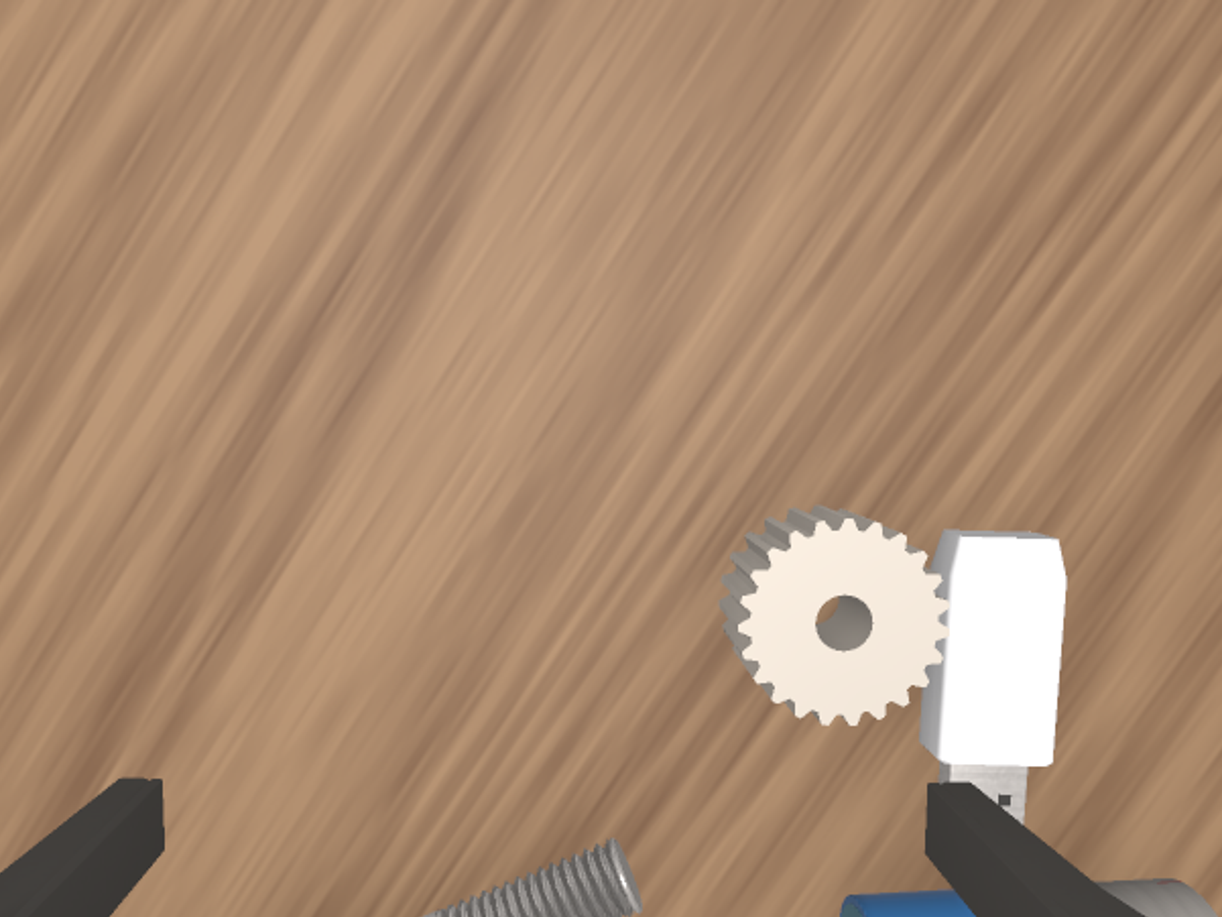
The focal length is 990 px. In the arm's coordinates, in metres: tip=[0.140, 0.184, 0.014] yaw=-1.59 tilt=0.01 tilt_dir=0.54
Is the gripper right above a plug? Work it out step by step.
Plug: at (995, 661)
Where the gripper would land: (546, 731)
Error right in the picture ≈ 0.067 m
Error up in the picture ≈ 0.014 m
Picture right, in the arm's axes = (cos(yaw), sin(yaw)) = (cos(-1.59), sin(-1.59)) = (-0.019, -1.000)
Picture up, in the arm's axes = (-sin(yaw), cos(yaw)) = (1.000, -0.019)
Move = error right × picture right + error up × picture up = 0.067 × (-0.019, -1.000) + 0.014 × (1.000, -0.019) = (0.013, -0.067) m
Goal = tip + move = (0.140, 0.184) + (0.013, -0.067) = (0.153, 0.117) m
Length of the move = √(0.013² + (-0.067)²) = 0.068 m
Lined up (within 0.02 m)? 0.068 ≥ 0.02, so no
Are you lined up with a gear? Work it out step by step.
Gear: at (859, 631)
Where the gripper would land: (546, 731)
Error right in the picture ≈ 0.046 m
Error up in the picture ≈ 0.020 m
Picture right, in the arm's axes = (cos(yaw), sin(yaw)) = (cos(-1.59), sin(-1.59)) = (-0.019, -1.000)
Picture up, in the arm's axes = (-sin(yaw), cos(yaw)) = (1.000, -0.019)
Move = error right × picture right + error up × picture up = 0.046 × (-0.019, -1.000) + 0.020 × (1.000, -0.019) = (0.019, -0.046) m
Goal = tip + move = (0.140, 0.184) + (0.019, -0.046) = (0.159, 0.138) m
Length of the move = √(0.019² + (-0.046)²) = 0.050 m
Lined up (within 0.02 m)? 0.050 ≥ 0.02, so no
